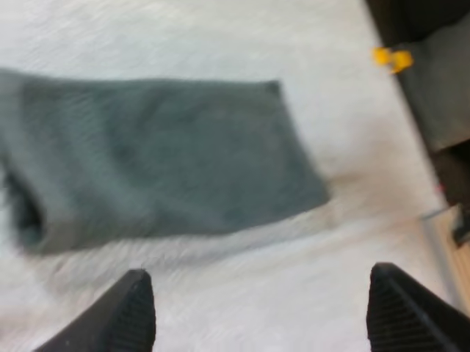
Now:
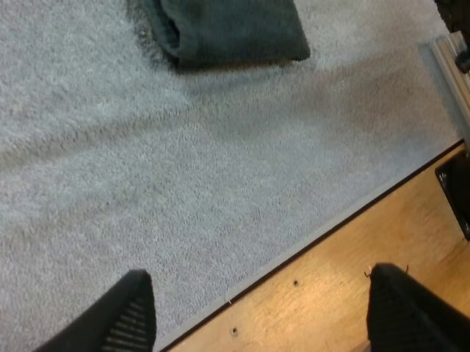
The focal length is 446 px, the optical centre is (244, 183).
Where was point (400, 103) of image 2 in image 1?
hidden
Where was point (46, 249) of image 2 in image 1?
out of view
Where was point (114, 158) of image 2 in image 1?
hidden
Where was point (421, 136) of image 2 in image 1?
hidden
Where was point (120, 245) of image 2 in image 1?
out of view
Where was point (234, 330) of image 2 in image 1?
out of view
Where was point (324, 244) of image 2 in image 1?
out of view
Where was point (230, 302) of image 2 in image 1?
out of view
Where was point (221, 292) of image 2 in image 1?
out of view
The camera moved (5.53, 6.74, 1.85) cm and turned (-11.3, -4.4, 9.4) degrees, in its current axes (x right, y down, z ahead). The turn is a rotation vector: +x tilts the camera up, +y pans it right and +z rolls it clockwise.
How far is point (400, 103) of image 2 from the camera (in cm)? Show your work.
Match in image 1: hidden, so can't triangulate
Depth by eye ~ 50.5 cm
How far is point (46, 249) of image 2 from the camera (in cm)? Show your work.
Match in image 1: out of view, so can't triangulate
Depth by eye ~ 27.0 cm
